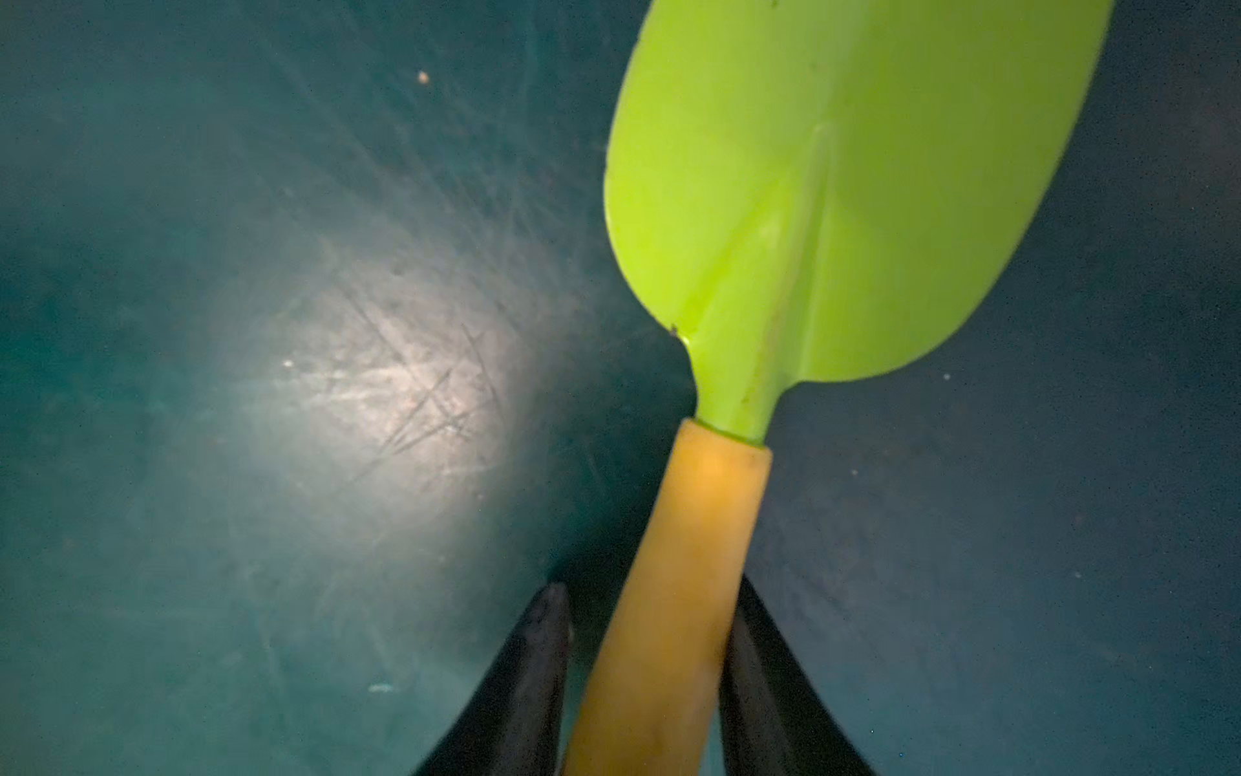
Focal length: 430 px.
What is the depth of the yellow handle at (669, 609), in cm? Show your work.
True span: about 1.9 cm
Opposite edges: (621, 595), (729, 628)
Span in pixels = sqrt((729 - 621)^2 + (628 - 595)^2) = 113 px
Distance = focal length * true span / span in pixels = 430 * 1.9 / 113 = 7.2 cm
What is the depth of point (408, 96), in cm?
7.2
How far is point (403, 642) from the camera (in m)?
0.09
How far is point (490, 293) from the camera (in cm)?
8.0
